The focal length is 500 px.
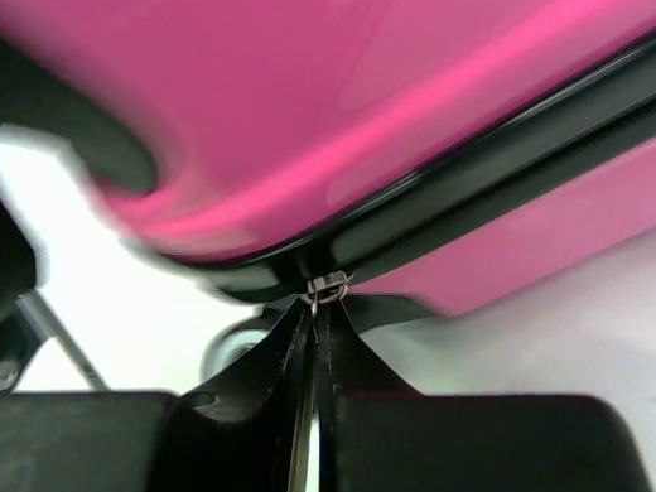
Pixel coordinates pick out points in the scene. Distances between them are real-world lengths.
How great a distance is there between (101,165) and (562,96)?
81 millimetres

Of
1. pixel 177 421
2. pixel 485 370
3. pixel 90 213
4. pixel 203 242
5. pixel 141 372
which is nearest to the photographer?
pixel 177 421

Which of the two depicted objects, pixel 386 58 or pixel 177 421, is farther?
pixel 386 58

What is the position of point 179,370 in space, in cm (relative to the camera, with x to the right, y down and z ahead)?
(-9.5, 7.9, 32.0)

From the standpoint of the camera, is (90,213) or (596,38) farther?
(90,213)

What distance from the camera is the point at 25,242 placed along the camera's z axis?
0.437 feet

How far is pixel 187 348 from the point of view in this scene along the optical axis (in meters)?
0.323

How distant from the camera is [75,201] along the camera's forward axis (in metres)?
0.464

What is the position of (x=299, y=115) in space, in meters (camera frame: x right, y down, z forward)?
(-0.005, -0.021, 0.081)

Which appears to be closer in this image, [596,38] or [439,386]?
[596,38]

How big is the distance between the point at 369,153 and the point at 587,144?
45 mm

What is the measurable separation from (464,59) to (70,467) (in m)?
0.074

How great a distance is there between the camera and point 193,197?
9.2 cm

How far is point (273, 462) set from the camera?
0.048 meters

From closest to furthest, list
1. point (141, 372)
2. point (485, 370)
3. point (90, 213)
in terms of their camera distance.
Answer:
point (485, 370), point (141, 372), point (90, 213)

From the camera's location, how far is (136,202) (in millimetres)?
94

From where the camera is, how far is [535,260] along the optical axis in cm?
16.8

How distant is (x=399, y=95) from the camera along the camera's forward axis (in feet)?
0.265

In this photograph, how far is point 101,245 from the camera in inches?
16.43

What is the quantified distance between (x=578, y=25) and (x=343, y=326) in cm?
7.6

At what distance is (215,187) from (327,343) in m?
0.040

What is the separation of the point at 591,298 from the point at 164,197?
0.584 ft

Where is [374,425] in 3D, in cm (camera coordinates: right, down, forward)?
(0.3, 1.2, 3.3)
